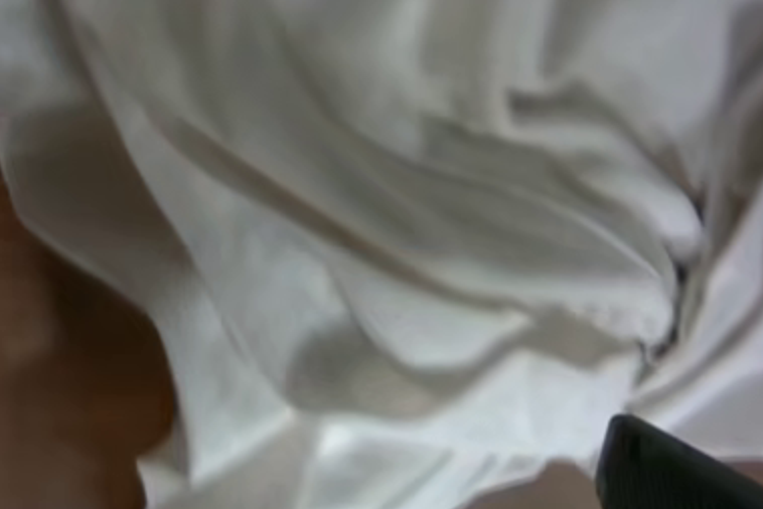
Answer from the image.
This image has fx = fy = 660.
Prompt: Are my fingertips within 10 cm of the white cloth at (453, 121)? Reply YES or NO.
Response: YES

